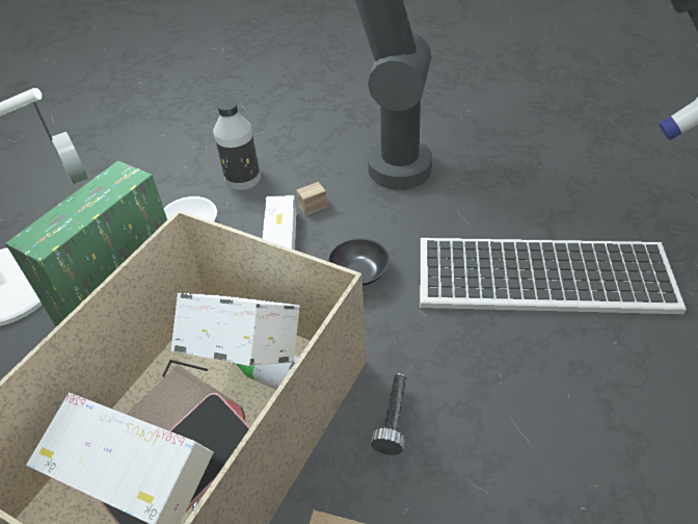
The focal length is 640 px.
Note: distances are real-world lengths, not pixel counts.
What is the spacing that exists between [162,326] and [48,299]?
0.477 ft

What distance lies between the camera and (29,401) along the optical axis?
682mm

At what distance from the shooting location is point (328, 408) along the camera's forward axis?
762 millimetres

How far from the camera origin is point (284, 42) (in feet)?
4.805

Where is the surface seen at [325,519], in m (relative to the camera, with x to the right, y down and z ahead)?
(-0.023, 0.249, 0.620)

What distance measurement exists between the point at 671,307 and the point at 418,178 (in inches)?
17.02

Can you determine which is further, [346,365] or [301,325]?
[301,325]

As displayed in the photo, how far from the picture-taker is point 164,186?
1.120 m

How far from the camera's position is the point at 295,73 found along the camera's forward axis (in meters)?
1.365

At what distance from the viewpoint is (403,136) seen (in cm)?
102.7

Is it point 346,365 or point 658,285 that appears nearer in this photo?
point 346,365

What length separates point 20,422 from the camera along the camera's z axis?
679 mm

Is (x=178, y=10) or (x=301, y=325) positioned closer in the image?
(x=301, y=325)

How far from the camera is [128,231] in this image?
2.593 ft

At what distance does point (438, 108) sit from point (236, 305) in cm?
71.1

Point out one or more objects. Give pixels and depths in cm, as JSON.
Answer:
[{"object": "box", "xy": [122, 461], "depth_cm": 63.3}, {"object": "bowl", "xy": [361, 258], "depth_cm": 96.7}]

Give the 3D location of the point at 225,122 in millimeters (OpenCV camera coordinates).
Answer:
(-196, -222, 1022)

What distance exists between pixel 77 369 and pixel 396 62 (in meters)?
0.586
